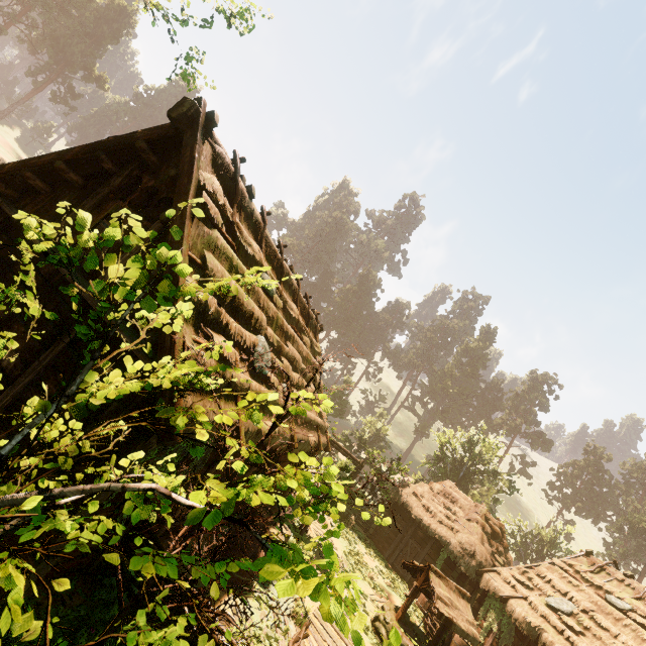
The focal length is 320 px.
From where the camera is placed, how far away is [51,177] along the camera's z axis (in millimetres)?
7680

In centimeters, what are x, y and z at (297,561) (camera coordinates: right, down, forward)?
(-15, 139, 188)

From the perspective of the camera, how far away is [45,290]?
19.7 feet

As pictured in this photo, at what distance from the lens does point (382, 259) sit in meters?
77.2

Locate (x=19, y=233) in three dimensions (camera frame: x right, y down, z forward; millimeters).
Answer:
(-6375, -1878, 6789)

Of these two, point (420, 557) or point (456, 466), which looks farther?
point (456, 466)

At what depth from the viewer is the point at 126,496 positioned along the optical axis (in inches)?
118

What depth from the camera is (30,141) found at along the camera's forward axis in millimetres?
76625

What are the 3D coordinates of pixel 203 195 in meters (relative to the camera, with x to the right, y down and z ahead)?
(-2.24, -2.39, 6.05)

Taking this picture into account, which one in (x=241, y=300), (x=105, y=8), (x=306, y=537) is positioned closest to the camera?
(x=241, y=300)

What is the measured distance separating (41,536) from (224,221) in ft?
20.0

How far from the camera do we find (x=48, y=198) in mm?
7629

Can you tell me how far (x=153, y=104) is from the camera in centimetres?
7838

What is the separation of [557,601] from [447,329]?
5871 cm

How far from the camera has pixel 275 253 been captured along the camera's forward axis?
416 inches

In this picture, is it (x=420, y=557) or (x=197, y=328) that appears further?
(x=420, y=557)

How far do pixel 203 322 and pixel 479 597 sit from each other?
20430 millimetres

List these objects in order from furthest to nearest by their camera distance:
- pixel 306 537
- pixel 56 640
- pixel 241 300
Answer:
pixel 306 537 > pixel 241 300 > pixel 56 640

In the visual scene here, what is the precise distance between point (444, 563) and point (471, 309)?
66.8 meters

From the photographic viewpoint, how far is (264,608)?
8.38 meters

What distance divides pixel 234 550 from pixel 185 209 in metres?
8.28

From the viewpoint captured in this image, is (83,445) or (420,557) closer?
(83,445)

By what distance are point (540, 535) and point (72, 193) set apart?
169 feet
